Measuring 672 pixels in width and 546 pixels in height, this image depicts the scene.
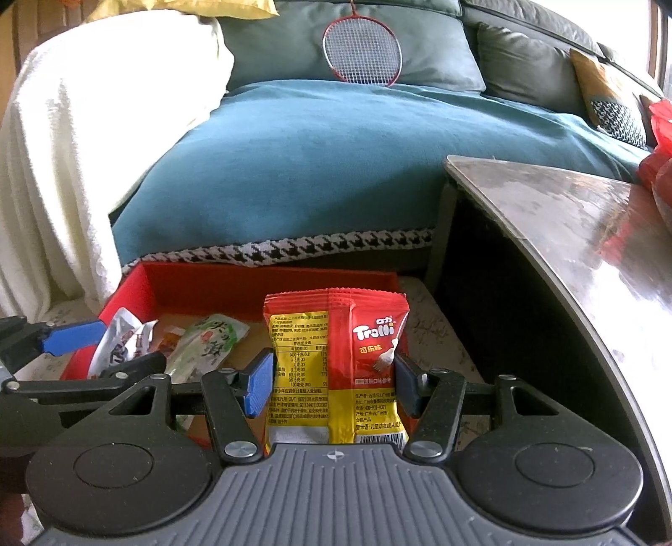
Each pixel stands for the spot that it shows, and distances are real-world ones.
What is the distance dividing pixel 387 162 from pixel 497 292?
162 millimetres

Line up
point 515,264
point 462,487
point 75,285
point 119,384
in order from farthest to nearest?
1. point 75,285
2. point 515,264
3. point 119,384
4. point 462,487

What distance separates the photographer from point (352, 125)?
31.9cm

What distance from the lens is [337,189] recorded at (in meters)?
0.291

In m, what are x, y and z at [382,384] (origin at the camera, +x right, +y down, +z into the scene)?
(0.020, 0.041, 0.126)

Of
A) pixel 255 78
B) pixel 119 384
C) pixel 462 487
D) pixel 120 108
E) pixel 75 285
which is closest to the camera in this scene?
pixel 462 487

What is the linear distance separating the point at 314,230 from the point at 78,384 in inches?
9.57

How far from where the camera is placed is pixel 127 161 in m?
0.277

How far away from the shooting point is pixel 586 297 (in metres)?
0.146

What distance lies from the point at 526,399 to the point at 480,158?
1.009 feet

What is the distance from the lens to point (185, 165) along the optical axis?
10.98 inches

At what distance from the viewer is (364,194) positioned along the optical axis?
0.976 ft

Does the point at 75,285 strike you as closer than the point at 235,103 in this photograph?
Yes

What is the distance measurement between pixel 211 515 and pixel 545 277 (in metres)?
0.201

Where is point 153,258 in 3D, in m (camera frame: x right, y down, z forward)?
(-0.201, -0.030, 0.305)

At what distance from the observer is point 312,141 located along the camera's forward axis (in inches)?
11.50

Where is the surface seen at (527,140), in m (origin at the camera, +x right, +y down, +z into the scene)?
(0.264, -0.198, 0.339)

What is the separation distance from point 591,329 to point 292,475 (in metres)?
0.170

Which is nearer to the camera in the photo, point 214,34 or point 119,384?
point 119,384

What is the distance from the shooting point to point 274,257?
297 mm

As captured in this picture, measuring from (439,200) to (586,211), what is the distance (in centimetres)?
16.0

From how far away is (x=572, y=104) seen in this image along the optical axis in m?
0.728

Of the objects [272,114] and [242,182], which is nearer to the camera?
[242,182]
